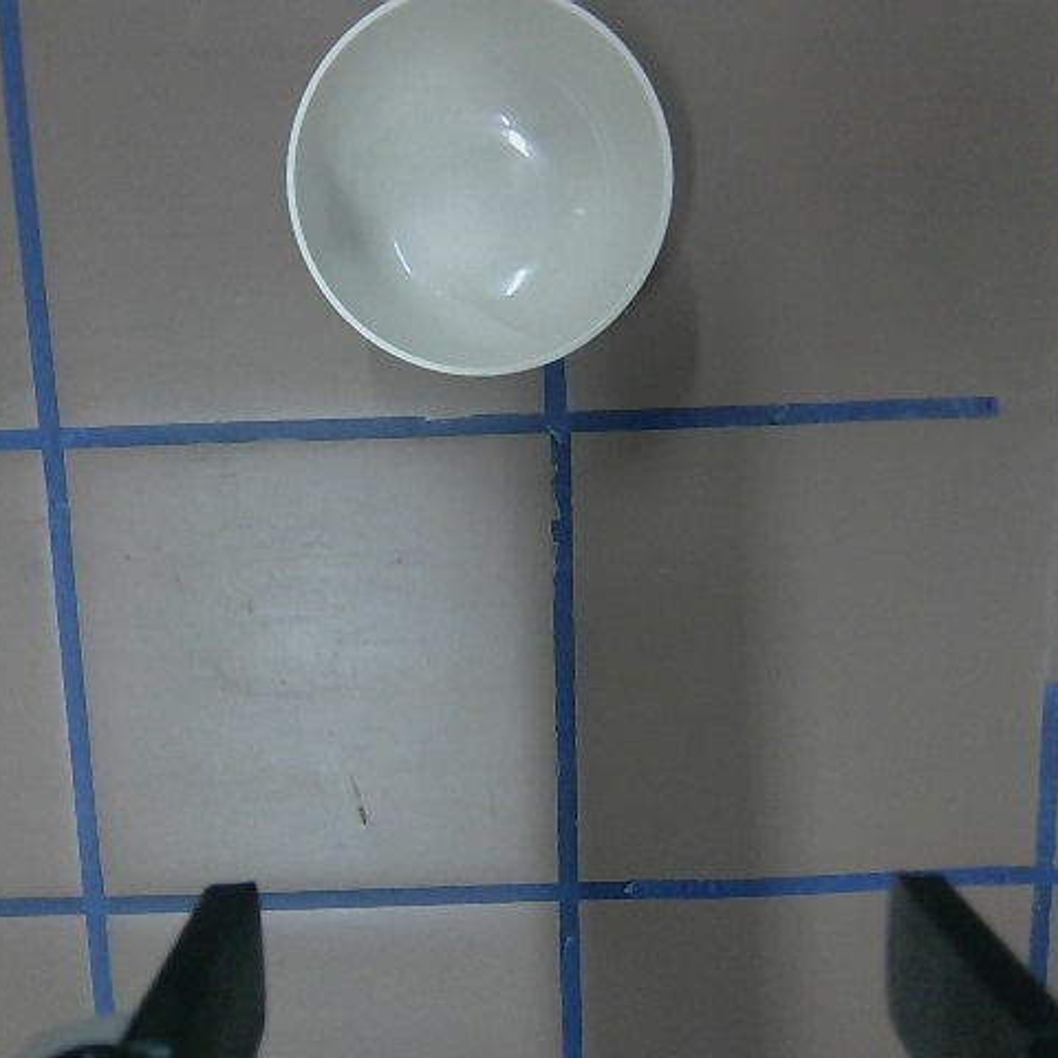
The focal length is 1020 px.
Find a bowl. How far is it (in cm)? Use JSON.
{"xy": [479, 164], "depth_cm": 46.3}
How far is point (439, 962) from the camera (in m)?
0.52
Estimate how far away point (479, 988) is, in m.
0.52
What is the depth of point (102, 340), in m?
0.47
